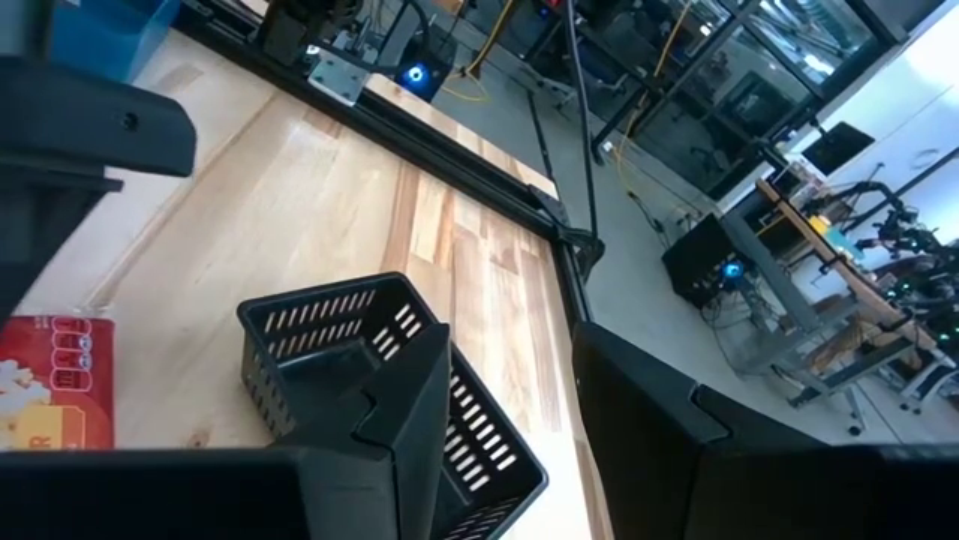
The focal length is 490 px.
Operator: In a per-half count of items, which half's total, left or right, does the basket at (327, 330) not add to?
Robot: right
Operator: Rotating the image by a full turn, which half holds the popcorn bag at (54, 347), right or left?
Robot: left
